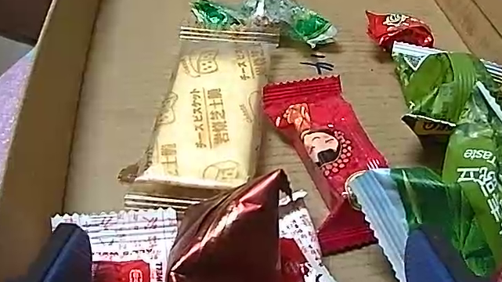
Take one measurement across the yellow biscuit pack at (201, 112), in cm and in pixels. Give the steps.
True size ≈ 3.9 cm
Edges: (160, 108), (263, 120)
Size in the image = √((263 - 160)² + (120 - 108)²) = 104 px
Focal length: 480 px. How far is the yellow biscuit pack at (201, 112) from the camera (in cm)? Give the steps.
Distance = focal length · true size / size in the image = 480 · 3.9 / 104 = 18.0 cm
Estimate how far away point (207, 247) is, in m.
0.10
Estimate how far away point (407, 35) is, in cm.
21.5
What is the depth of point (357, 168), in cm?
15.3
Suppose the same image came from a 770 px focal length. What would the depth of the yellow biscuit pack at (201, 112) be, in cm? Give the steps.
Distance = focal length · true size / size in the image = 770 · 3.9 / 104 = 28.9 cm
